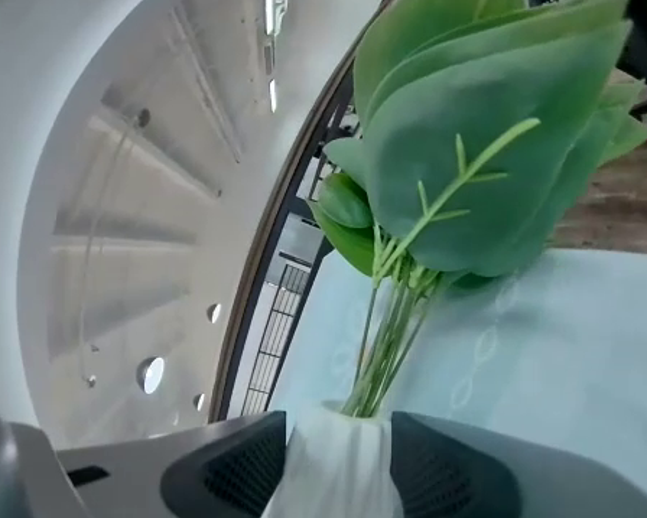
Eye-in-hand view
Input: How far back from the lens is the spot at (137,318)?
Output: roughly 370.2 centimetres
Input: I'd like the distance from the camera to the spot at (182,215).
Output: roughly 471.7 centimetres
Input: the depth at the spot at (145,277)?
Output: roughly 386.6 centimetres
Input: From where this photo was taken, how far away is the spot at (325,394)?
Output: roughly 30.8 centimetres
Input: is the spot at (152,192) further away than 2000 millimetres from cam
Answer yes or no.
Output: yes
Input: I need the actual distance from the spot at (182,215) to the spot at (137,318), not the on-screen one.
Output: roughly 246.4 centimetres
